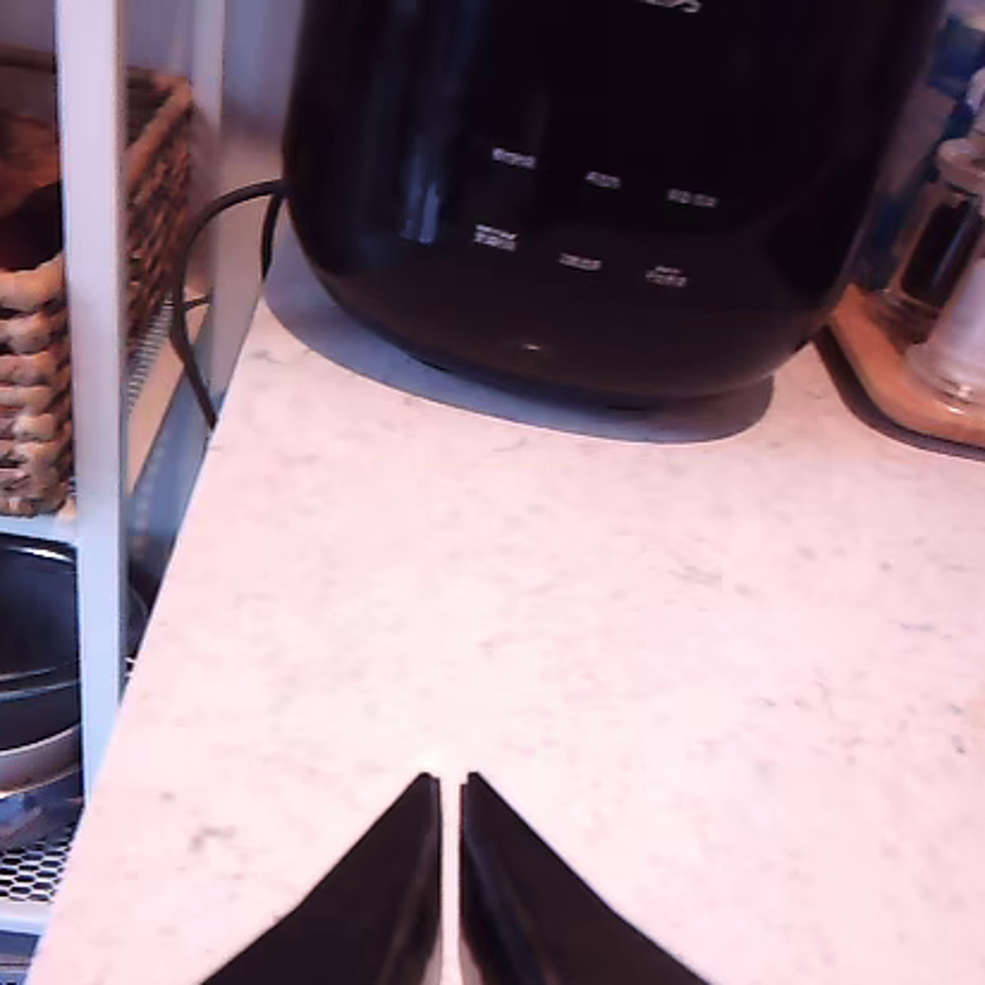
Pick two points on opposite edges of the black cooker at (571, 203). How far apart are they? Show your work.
Real size ≈ 21.4 cm
Opposite edges: (288, 203), (866, 203)
Size in pixels = 866 - 288 = 578 px
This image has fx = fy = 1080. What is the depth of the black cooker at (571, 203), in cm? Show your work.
Depth = focal length × real size / size in pixels = 1080 × 21.4 / 578 = 40.0 cm
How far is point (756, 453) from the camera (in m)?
0.457
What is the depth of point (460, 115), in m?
0.364
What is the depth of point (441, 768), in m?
0.284
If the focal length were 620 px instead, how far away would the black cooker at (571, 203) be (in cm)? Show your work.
Depth = focal length × real size / size in pixels = 620 × 21.4 / 578 = 23.0 cm
